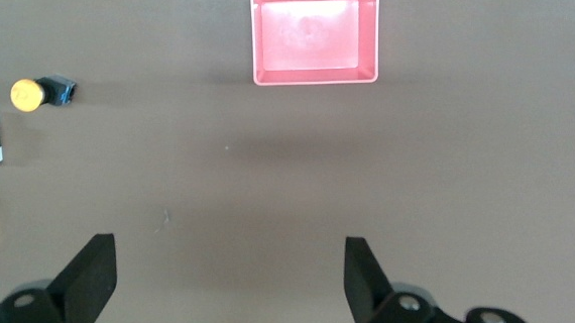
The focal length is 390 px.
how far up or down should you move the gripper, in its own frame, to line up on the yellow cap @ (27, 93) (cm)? You'd move 3.8 centimetres up.
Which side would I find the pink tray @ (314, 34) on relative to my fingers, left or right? Right, I think.
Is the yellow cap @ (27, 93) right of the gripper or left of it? The yellow cap @ (27, 93)? left.
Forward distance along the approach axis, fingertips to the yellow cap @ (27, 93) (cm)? Something like 30.7 centimetres.
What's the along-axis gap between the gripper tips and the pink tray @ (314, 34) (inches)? 14.1 inches forward.
